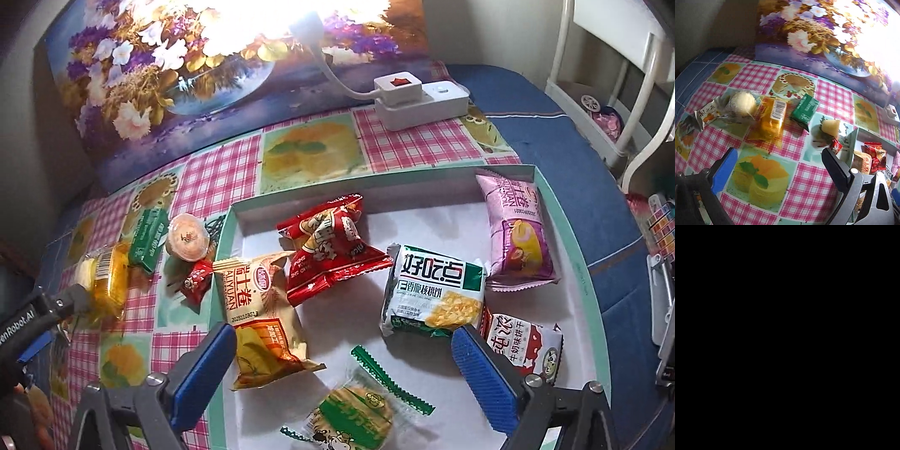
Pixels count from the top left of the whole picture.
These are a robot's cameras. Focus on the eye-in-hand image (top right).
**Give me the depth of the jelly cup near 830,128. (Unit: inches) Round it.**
About 8 inches.

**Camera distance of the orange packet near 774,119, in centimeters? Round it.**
About 18 centimeters.

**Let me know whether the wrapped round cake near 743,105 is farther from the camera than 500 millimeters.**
No.

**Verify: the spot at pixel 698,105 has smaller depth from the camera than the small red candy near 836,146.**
No.

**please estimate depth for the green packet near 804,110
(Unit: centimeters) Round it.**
About 22 centimeters.

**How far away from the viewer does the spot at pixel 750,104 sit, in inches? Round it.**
About 8 inches.

